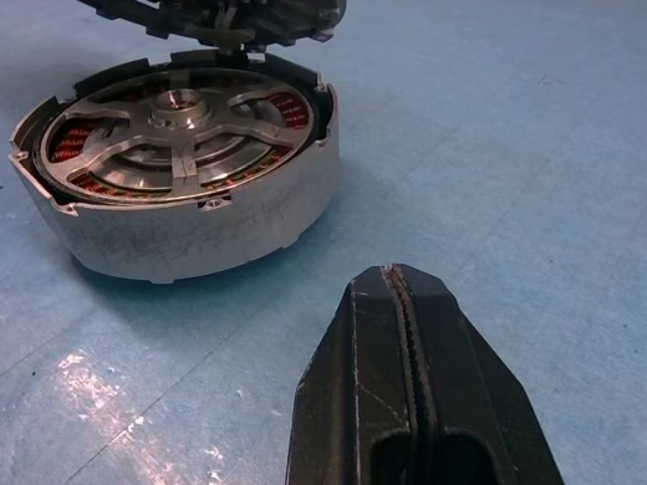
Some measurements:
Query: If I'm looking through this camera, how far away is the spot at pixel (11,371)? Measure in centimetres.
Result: 13.3
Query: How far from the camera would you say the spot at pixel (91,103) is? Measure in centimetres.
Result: 16.7
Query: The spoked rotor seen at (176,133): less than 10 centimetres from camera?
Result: no
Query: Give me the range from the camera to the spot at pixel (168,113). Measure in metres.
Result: 0.158
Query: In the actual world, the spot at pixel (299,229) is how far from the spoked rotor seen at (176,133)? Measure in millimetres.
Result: 49
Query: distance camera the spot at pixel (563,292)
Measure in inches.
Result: 5.6
